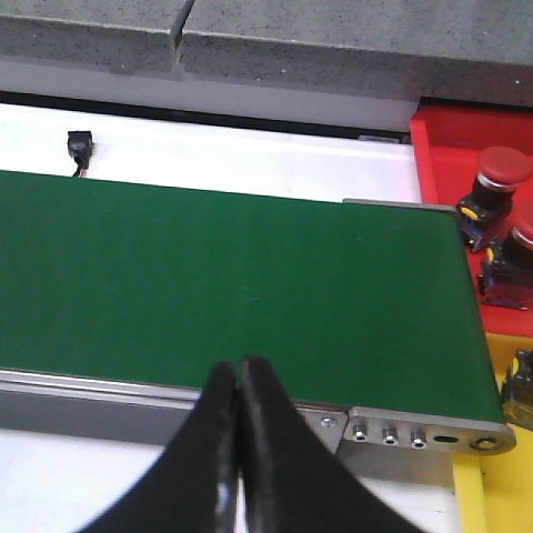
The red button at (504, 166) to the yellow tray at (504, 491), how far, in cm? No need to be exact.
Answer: 21
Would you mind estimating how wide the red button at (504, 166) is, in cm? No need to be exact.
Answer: 4
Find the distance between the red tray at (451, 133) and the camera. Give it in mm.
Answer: 514
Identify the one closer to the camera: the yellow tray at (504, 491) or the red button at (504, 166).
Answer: yellow tray
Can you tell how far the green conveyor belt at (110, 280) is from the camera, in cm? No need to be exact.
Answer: 32
